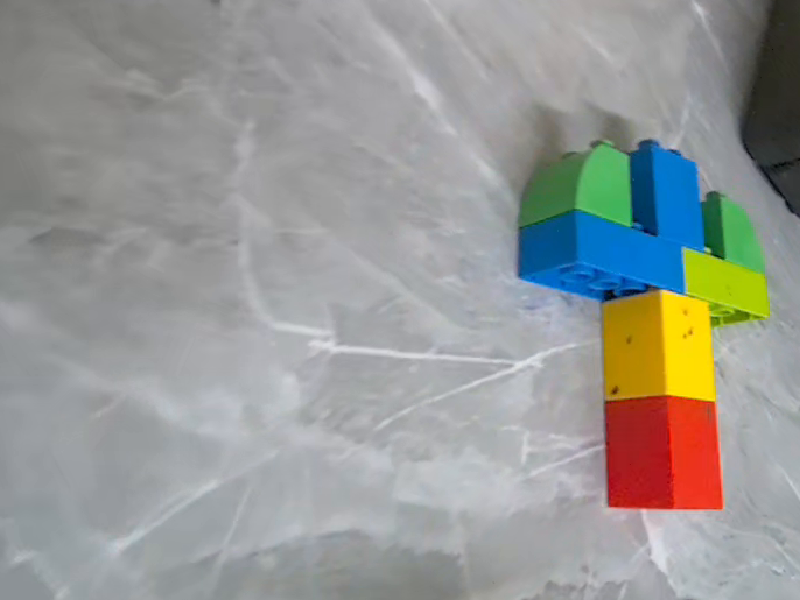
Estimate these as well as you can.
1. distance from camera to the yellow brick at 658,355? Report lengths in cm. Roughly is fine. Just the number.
30
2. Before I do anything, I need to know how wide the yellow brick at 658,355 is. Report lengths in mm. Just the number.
43
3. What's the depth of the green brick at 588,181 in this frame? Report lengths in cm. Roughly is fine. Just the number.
29
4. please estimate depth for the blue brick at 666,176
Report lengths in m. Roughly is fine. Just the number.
0.33
